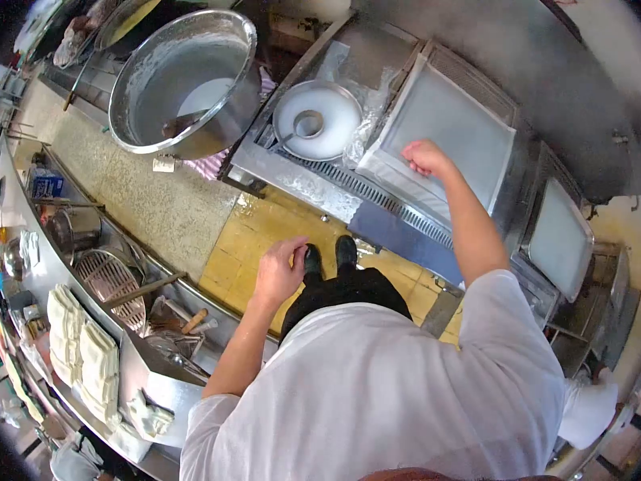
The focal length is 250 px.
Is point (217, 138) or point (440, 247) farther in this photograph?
point (440, 247)

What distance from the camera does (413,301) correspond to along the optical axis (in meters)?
1.44

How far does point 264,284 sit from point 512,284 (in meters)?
0.41

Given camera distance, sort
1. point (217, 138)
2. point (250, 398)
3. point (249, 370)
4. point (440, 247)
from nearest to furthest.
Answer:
point (250, 398) → point (249, 370) → point (217, 138) → point (440, 247)

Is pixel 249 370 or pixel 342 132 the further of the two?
pixel 342 132

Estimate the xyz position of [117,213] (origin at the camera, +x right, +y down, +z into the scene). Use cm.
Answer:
(-154.9, -20.1, 139.6)

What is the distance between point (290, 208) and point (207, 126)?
91.4 centimetres

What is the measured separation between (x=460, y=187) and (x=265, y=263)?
1.277 feet

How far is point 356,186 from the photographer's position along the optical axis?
69.1 centimetres

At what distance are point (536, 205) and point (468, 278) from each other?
610 millimetres

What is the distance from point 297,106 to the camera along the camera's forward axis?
0.61 m

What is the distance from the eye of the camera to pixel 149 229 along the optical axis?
140.7cm

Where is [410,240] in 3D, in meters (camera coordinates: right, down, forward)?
(0.248, 0.000, 0.651)

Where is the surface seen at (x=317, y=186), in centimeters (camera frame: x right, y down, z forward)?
(-0.7, -13.8, 62.4)

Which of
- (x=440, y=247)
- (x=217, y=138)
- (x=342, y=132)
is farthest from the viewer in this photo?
(x=440, y=247)

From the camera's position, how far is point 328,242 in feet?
4.67

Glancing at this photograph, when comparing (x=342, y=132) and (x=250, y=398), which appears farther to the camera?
(x=342, y=132)

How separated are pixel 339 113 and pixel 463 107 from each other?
37.9 cm

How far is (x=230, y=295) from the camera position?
144.1cm

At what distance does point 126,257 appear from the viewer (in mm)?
1036

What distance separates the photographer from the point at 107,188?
136.8cm

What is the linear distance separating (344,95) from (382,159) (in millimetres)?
233

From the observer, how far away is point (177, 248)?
142.1cm
